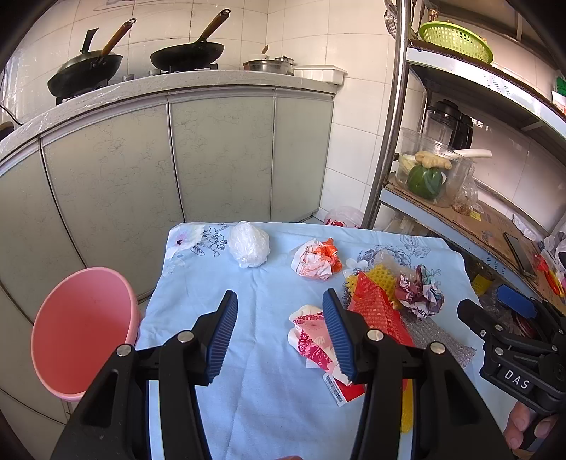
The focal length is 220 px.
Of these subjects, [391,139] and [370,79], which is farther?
[370,79]

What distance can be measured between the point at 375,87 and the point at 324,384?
1.026 m

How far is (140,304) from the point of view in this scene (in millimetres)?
710

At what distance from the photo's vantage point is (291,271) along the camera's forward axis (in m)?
0.308

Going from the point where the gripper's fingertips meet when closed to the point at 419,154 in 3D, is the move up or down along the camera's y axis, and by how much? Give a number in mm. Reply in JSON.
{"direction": "up", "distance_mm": 242}

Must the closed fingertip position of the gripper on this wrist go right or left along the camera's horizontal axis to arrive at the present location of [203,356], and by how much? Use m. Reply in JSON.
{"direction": "left", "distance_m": 0.029}

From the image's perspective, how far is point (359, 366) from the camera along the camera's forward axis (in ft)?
0.215

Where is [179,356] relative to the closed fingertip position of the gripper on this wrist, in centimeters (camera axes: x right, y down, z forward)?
(-3.6, 0.7, -6.7)

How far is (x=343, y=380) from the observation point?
0.162 m

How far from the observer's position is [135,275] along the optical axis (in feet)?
2.124

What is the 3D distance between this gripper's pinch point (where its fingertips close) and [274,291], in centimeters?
15.3

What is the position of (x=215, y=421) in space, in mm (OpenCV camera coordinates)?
(-62, 169, 144)

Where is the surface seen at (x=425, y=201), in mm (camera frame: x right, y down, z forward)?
(356, -95, 449)

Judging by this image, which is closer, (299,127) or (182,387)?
(182,387)

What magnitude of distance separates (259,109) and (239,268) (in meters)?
0.622

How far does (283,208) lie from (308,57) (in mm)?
841

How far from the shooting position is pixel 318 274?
0.281 m

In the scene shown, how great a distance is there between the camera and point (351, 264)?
0.328 m

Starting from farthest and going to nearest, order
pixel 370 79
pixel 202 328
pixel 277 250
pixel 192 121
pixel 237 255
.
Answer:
pixel 370 79
pixel 192 121
pixel 277 250
pixel 237 255
pixel 202 328

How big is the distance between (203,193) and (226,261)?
1.553 feet

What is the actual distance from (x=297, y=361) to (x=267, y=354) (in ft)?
0.106

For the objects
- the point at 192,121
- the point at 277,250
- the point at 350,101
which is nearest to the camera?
the point at 277,250

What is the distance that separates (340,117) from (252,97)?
0.491 meters

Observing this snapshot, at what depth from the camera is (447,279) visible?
29.9cm

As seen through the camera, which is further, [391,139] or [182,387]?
[391,139]

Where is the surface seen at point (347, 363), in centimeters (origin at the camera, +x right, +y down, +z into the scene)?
(2.6, 4.8, 7.2)

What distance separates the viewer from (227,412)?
0.506ft
